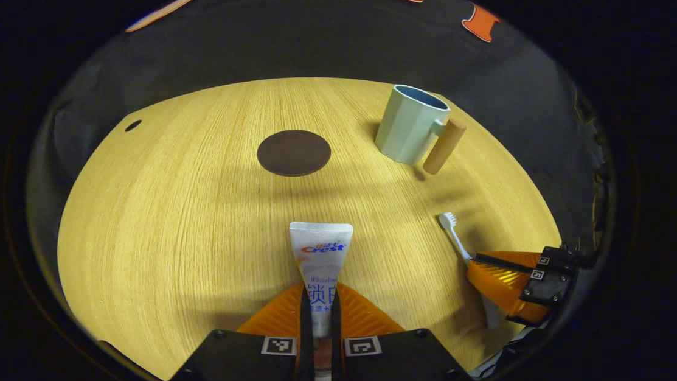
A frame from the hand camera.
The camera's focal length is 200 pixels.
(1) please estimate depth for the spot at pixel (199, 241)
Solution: Roughly 14.4 centimetres.
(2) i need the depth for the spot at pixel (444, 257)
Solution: Around 17.5 centimetres.
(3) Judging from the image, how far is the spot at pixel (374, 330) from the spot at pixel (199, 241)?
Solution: I get 17.0 centimetres.
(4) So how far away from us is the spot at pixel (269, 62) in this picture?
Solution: 41.3 centimetres.
